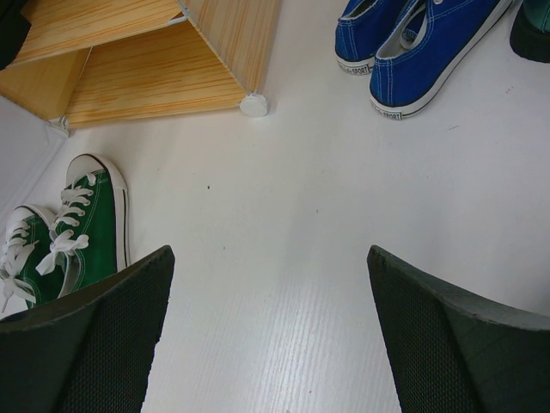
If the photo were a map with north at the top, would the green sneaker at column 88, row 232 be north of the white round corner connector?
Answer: no
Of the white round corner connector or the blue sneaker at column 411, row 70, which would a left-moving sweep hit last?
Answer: the white round corner connector
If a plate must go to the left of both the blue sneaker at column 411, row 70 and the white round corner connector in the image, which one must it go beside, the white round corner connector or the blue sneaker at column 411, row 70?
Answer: the white round corner connector
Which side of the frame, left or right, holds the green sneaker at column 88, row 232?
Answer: left
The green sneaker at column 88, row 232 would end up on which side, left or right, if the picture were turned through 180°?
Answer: right
